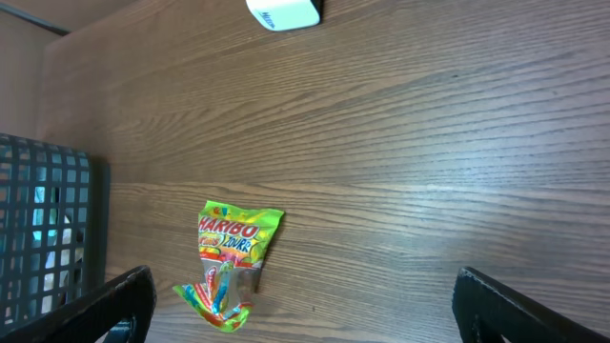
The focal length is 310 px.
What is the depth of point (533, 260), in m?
0.274
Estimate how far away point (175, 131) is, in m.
0.535
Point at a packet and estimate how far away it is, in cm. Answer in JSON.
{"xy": [235, 229], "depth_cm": 40.4}
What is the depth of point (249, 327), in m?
0.423
